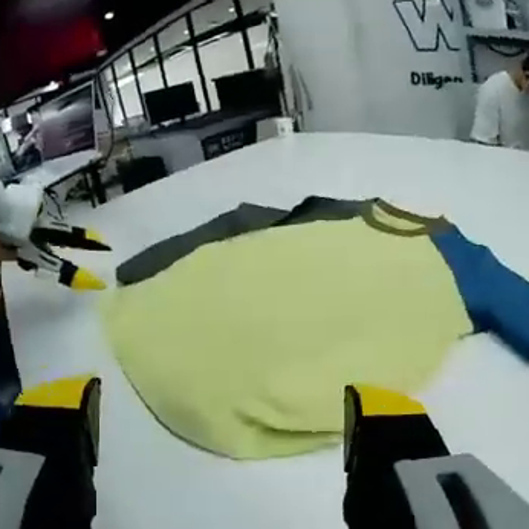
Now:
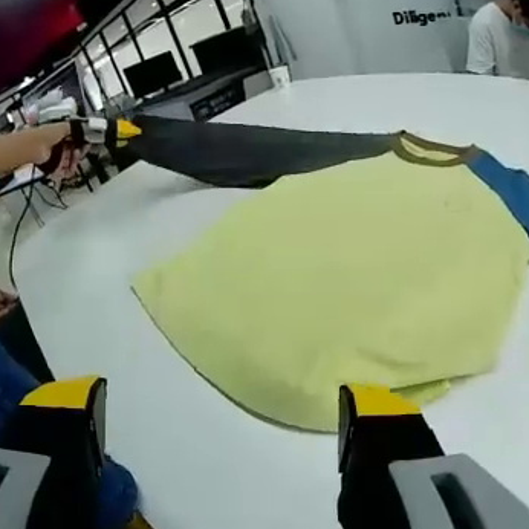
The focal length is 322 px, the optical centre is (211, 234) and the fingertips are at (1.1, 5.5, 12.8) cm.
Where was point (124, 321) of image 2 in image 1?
[84, 338]
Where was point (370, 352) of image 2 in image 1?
[269, 397]
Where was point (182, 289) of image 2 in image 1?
[137, 319]
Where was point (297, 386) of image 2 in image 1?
[209, 415]
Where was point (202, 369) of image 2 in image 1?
[137, 389]
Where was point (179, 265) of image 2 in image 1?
[142, 297]
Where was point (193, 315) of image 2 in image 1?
[140, 343]
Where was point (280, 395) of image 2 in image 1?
[194, 420]
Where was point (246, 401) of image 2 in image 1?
[167, 421]
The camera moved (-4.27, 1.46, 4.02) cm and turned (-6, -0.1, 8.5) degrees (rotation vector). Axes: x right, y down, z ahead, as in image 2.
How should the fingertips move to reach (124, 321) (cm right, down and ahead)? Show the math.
Same point in image 1: (84, 338)
Lens distortion: too large to triangulate
Depth ≈ 32.8 cm
Right of the camera ≈ -9.3 cm
Down from the camera ≈ 9.3 cm
From the fingertips = (right, down, depth) - fingertips = (-9.3, 9.3, 32.8) - (1.1, 5.5, 12.8) = (-10.4, 3.8, 20.0) cm
Between the fingers? no
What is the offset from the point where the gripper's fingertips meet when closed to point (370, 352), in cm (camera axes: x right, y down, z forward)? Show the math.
Same point in image 1: (269, 397)
Lens distortion: too large to triangulate
Depth ≈ 19.7 cm
Right of the camera ≈ 11.2 cm
Down from the camera ≈ 8.3 cm
From the fingertips = (right, down, depth) - fingertips = (11.2, 8.3, 19.7) - (1.1, 5.5, 12.8) = (10.1, 2.8, 6.9) cm
Between the fingers? no
